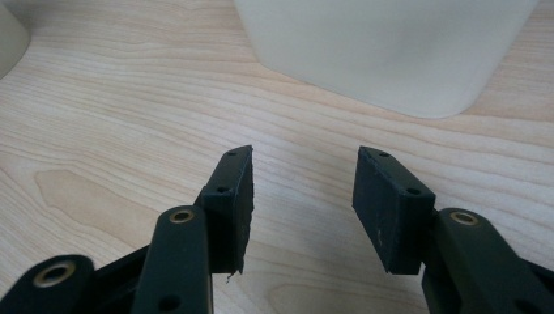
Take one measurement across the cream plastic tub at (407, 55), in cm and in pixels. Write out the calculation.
Physical size ≈ 12.5 cm
Opposite edges: (259, 58), (501, 58)
Apparent size = 501 − 259 = 242 px
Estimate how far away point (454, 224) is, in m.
0.063
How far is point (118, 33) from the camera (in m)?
0.261
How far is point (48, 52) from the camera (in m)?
0.272
